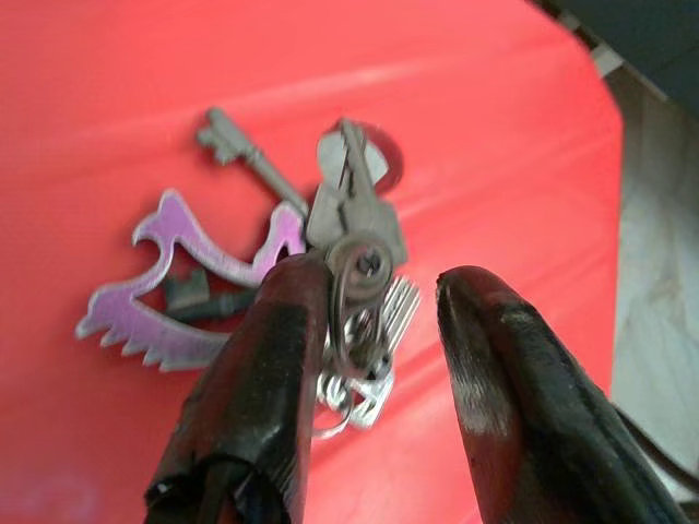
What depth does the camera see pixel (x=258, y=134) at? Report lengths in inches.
I'd say 5.1in.
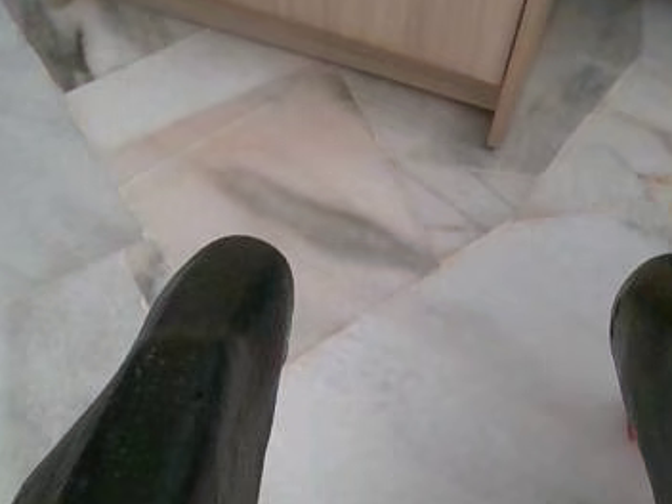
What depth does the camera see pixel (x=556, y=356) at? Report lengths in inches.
I'd say 28.4in.
